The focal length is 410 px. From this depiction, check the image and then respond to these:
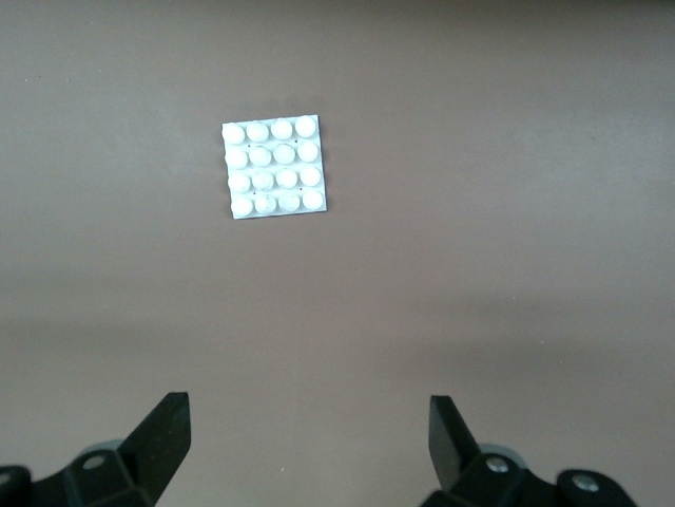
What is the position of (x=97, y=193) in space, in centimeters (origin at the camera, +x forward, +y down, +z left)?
(56.0, -8.5, 33.5)

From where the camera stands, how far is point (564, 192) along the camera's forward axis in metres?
0.555

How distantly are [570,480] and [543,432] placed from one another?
1.915 feet

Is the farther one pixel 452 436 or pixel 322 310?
pixel 322 310

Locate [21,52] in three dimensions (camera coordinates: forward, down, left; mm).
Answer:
(539, -269, 423)

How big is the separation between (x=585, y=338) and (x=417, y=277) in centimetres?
25.9

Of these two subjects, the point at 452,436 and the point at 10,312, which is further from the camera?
the point at 10,312

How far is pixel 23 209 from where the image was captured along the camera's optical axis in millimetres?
563

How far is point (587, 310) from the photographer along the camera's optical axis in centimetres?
57.3

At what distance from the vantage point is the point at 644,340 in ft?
1.893

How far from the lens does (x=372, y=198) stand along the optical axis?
55.8 cm

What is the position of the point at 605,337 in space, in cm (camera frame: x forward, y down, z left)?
(57.7, 11.7, -37.9)

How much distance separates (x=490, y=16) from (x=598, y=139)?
219 millimetres

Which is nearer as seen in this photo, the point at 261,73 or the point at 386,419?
the point at 261,73

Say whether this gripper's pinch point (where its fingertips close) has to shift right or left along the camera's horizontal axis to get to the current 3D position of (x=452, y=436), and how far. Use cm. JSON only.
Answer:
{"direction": "right", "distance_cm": 4.4}

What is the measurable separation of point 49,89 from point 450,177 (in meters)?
0.555

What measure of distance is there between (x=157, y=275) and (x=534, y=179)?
1.764ft

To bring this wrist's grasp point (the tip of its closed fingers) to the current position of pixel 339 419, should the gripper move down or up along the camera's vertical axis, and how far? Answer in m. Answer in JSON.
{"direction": "down", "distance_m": 0.181}

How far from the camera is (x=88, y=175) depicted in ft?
1.827

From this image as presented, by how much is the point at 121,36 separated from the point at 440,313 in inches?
22.43

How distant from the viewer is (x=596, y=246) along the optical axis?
1.846 feet

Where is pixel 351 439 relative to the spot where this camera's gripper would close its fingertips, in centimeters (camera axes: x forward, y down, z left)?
(43.5, 21.2, -2.8)

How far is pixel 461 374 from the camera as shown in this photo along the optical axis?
585 millimetres

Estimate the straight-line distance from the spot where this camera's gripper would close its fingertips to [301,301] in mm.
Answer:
414

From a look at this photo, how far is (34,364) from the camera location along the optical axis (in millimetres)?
589

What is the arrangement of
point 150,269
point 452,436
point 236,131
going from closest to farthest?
1. point 452,436
2. point 236,131
3. point 150,269

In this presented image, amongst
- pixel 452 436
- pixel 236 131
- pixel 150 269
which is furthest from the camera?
pixel 150 269
